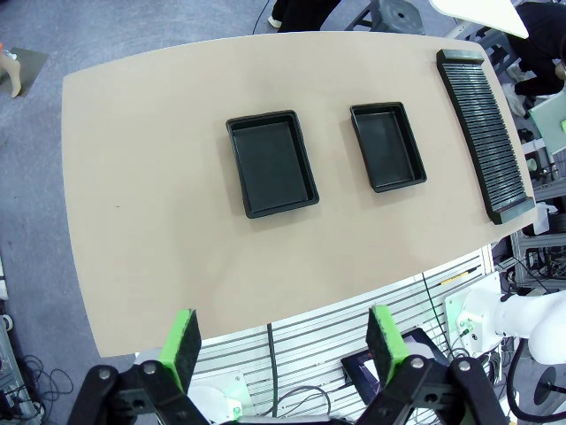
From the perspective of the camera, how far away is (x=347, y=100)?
25.90 inches

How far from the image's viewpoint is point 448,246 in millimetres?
675

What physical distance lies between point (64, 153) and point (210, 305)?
42.1 cm

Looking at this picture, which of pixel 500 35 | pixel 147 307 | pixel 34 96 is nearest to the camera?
pixel 147 307

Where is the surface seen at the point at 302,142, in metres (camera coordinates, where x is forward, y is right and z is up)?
(0.598, 0.036, 0.141)

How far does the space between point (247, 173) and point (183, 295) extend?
0.842 ft

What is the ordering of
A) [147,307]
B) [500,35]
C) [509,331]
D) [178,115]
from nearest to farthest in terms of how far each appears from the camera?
[147,307] < [178,115] < [509,331] < [500,35]

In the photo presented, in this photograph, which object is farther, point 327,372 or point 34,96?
point 34,96

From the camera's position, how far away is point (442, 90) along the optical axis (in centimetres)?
72.1

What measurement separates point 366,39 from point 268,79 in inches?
11.46

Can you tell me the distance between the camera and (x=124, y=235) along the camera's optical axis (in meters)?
0.538

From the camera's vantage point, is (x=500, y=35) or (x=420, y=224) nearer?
(x=420, y=224)

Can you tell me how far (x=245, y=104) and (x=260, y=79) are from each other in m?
0.068

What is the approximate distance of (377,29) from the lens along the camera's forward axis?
133.9 cm

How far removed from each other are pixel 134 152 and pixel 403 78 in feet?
2.094

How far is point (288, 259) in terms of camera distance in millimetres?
597

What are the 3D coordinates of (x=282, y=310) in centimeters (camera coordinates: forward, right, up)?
(58.4, -0.1, -17.7)

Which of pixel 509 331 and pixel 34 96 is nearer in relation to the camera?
pixel 509 331

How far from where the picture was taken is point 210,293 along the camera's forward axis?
0.561 m

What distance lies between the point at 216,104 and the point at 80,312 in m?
1.266

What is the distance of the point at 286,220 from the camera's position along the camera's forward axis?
0.603 m

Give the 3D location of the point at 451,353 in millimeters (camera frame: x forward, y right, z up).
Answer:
(775, 489, -399)

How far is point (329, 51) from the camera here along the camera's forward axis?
0.663 m
